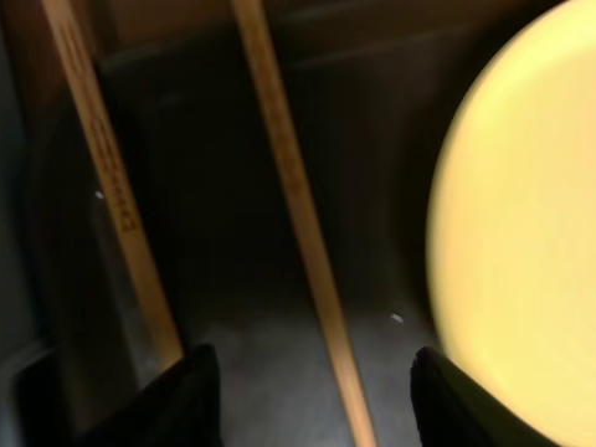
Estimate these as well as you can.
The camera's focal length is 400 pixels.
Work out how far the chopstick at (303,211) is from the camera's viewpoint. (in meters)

0.137 m, roughly.

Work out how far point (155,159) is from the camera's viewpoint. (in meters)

0.135 m, roughly.

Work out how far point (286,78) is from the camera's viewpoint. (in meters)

0.138 m, roughly.

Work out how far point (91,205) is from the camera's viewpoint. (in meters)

0.131 m, roughly.

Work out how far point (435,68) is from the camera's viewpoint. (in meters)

0.140 m, roughly.

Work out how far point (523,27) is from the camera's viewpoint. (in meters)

0.139 m, roughly.

